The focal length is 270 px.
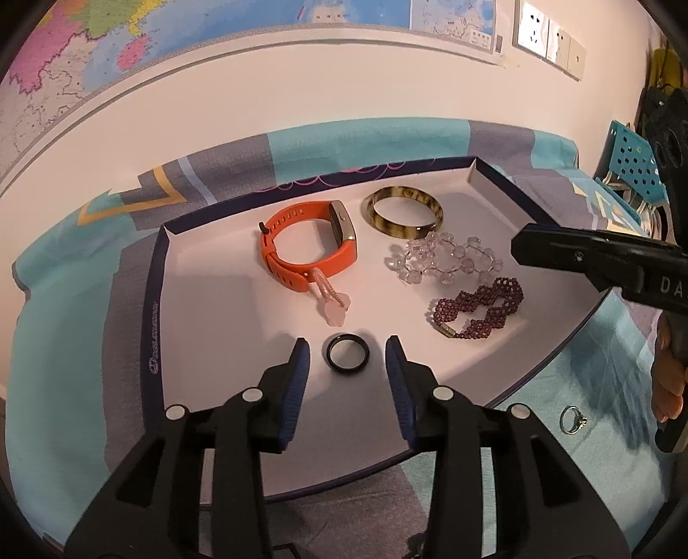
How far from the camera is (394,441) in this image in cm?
10.5

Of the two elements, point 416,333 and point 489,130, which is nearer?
point 416,333

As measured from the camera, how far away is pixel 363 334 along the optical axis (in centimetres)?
14.1

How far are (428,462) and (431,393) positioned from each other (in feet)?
0.190

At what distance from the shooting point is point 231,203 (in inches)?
6.96

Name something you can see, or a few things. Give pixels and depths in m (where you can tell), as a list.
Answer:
- tray [152,327]: 0.115 m
- black ring [346,354]

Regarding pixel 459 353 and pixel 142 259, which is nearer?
pixel 459 353

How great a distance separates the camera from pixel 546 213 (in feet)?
0.572

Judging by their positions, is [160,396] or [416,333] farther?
[416,333]

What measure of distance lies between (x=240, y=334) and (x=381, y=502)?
116mm

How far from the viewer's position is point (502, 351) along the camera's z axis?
13.2cm

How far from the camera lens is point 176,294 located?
153 mm

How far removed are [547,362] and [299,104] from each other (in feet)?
0.946

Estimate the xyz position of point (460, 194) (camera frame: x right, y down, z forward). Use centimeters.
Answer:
(11.0, -8.0, 23.0)

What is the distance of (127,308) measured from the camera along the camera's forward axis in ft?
0.481

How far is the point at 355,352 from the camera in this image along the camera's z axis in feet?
0.440

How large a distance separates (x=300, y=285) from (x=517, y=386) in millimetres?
127

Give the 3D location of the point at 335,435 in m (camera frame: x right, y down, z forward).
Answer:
(-0.005, 0.074, 0.107)
